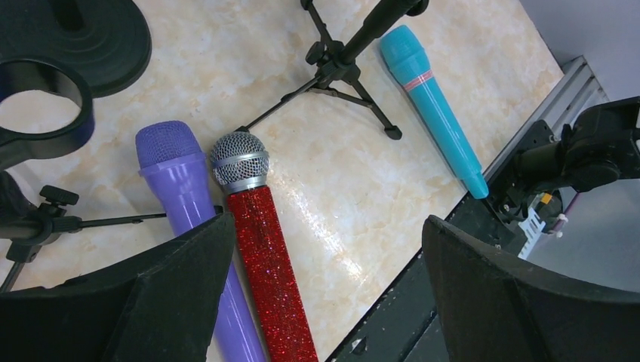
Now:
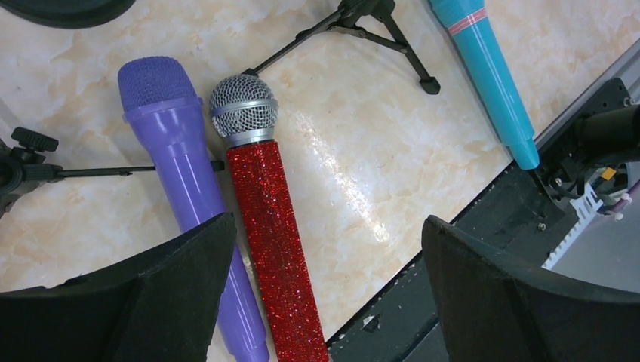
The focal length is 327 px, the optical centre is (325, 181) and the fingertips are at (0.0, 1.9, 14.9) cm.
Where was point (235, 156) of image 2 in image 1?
[235, 201]
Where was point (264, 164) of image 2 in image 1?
[260, 206]
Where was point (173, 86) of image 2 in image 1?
[184, 145]
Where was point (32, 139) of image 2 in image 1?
[60, 195]
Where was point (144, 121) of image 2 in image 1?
[159, 175]
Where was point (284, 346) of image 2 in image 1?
[280, 361]
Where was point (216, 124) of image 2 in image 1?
[217, 174]
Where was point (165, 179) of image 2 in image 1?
[175, 224]
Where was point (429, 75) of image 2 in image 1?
[391, 124]
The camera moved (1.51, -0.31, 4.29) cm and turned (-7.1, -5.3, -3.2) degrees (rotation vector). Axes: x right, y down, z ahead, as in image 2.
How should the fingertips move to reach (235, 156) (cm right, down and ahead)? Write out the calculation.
Same point in image 1: (235, 201)
Lens distortion: small
With the camera's turn undone = (235, 201) rotated by (7.1, 5.3, 3.2) degrees = (267, 156)
Shift in x = 267 − 235 = 32 px
Pixels from centre = 267 − 325 = -58 px
Depth = (focal length × move right − pixels from centre × move ahead) ÷ shift = (327 × 1.51 − (-58) × 4.29) ÷ 32 = (493.77 − (-248.82)) ÷ 32 = 742.59 ÷ 32 = 23.2 cm
Right of the camera = (x − centre x) × depth ÷ focal length = (235 − 325) × 23.2 ÷ 327 = -6.4 cm
Down from the camera = (y − centre y) × depth ÷ focal length = (156 − 181) × 23.2 ÷ 327 = -1.8 cm
Offset = (right, down, depth) − fingertips = (-6.4, -1.8, 23.2) − (0.0, 1.9, 14.9) = (-6.4, -3.7, 8.3) cm
Between the fingers? no
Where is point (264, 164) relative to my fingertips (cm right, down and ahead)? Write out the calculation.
Same point in image 1: (260, 206)
Lens distortion: small
With the camera's turn undone = (260, 206) rotated by (7.1, 5.3, 3.2) degrees = (291, 163)
Shift in x = 291 − 264 = 27 px
Pixels from centre = 291 − 325 = -34 px
Depth = (focal length × move right − pixels from centre × move ahead) ÷ shift = (327 × 1.51 − (-34) × 4.29) ÷ 27 = (493.77 − (-145.86)) ÷ 27 = 639.63 ÷ 27 = 23.7 cm
Right of the camera = (x − centre x) × depth ÷ focal length = (264 − 325) × 23.7 ÷ 327 = -4.4 cm
Down from the camera = (y − centre y) × depth ÷ focal length = (164 − 181) × 23.7 ÷ 327 = -1.2 cm
Offset = (right, down, depth) − fingertips = (-4.4, -1.2, 23.7) − (0.0, 1.9, 14.9) = (-4.4, -3.1, 8.8) cm
Between the fingers? no
